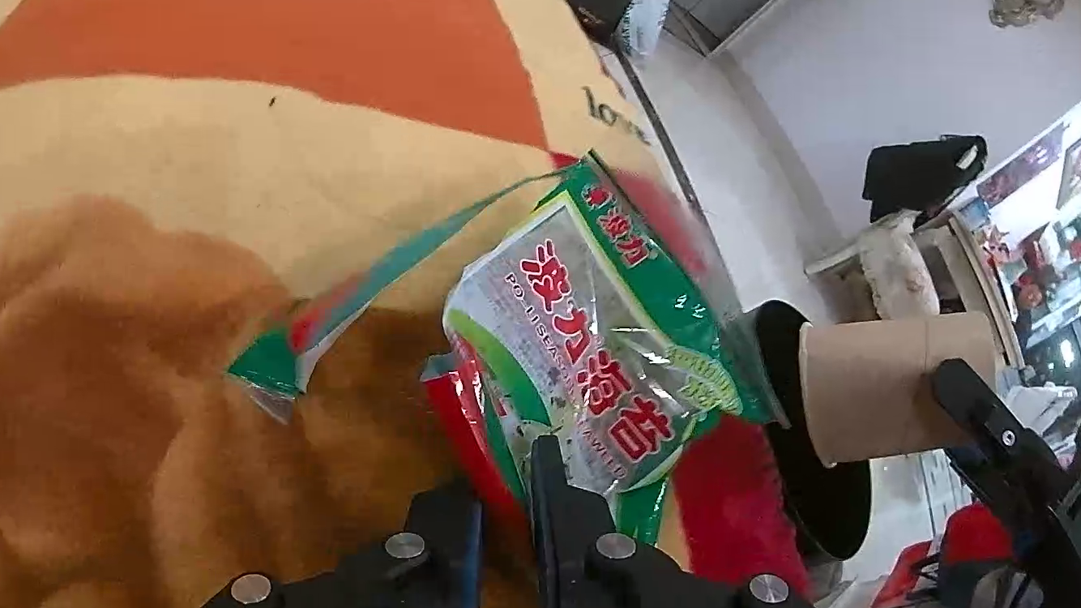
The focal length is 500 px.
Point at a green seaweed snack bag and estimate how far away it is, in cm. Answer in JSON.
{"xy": [587, 334], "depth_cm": 13.4}
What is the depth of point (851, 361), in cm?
16.1
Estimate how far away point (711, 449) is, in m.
0.187
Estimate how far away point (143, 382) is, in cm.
9.3
